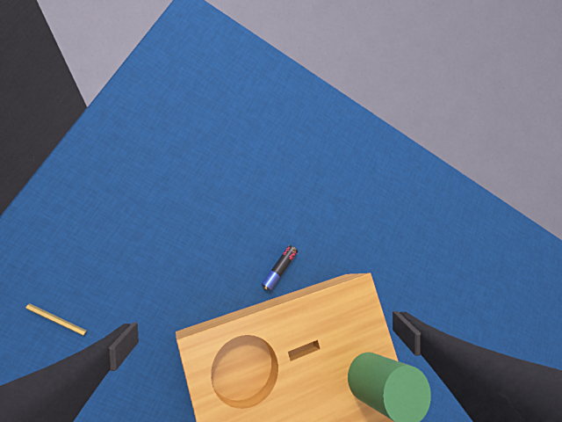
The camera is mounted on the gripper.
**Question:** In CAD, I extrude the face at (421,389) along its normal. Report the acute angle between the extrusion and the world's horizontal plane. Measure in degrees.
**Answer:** 90

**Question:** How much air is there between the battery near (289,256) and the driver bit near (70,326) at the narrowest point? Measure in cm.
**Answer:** 14.1

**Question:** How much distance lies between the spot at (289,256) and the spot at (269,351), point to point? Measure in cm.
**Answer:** 8.2

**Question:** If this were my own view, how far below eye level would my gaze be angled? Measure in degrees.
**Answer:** 69

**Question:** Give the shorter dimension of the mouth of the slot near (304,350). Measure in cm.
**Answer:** 0.7

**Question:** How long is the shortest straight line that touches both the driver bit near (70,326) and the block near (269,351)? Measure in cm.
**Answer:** 6.5

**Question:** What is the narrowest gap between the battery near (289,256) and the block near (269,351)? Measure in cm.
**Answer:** 0.8

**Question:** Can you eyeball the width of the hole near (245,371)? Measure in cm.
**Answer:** 5.0

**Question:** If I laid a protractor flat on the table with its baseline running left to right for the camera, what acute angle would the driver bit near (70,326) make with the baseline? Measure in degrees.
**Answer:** 27

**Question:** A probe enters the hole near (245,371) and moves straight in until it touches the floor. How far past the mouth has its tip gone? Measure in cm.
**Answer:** 1.9

